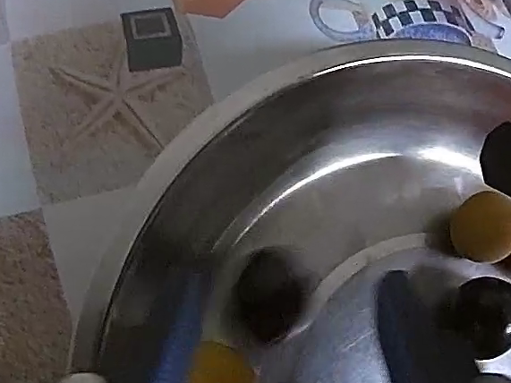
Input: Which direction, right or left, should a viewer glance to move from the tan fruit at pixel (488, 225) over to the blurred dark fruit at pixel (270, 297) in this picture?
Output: left
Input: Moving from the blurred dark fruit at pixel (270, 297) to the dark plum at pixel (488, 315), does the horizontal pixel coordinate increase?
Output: yes
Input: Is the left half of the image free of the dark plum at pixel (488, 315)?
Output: yes
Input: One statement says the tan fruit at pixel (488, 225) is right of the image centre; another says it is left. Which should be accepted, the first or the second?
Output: the first
